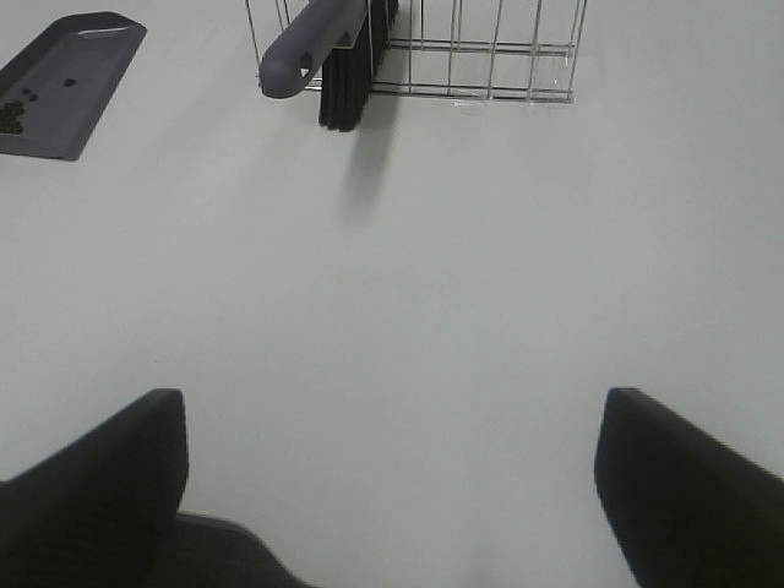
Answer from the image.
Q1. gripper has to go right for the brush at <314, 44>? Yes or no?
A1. No.

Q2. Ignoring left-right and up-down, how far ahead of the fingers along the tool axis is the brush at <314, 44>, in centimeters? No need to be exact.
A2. 33 centimeters.

